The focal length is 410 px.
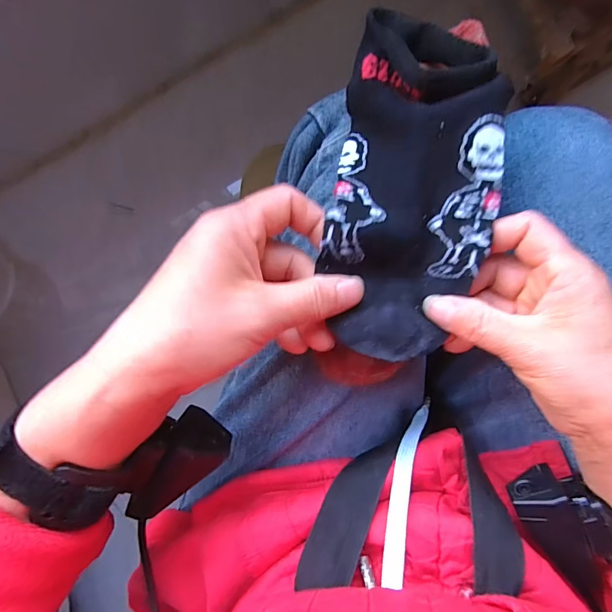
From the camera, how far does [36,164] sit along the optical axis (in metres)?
0.715

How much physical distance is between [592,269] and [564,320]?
0.028 m

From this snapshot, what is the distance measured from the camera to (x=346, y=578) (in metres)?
0.208

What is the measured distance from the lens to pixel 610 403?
178mm

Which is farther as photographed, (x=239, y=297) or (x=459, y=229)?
(x=459, y=229)

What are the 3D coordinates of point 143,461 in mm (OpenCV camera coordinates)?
(-84, 81, 214)

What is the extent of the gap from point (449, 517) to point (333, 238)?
0.168 m

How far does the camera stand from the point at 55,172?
0.710 meters

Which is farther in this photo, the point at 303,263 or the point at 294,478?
the point at 294,478

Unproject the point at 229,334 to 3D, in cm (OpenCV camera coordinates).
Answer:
(-3.2, 1.2, 17.7)

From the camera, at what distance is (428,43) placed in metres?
0.236

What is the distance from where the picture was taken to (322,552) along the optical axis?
0.220 m

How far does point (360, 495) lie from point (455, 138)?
0.671 ft

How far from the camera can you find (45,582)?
19.6cm

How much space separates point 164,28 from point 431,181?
0.636 meters

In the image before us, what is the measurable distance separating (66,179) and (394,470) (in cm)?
70.7

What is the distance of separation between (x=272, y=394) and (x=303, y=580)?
11.1cm

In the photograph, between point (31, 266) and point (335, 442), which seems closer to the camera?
point (335, 442)

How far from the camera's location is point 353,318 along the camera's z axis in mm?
213

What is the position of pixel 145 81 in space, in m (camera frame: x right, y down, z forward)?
(-0.253, -0.354, 0.698)

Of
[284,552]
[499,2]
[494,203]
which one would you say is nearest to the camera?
[494,203]

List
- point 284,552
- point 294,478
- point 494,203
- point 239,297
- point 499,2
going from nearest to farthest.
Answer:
point 239,297 < point 494,203 < point 284,552 < point 294,478 < point 499,2

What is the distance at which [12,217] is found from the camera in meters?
0.709
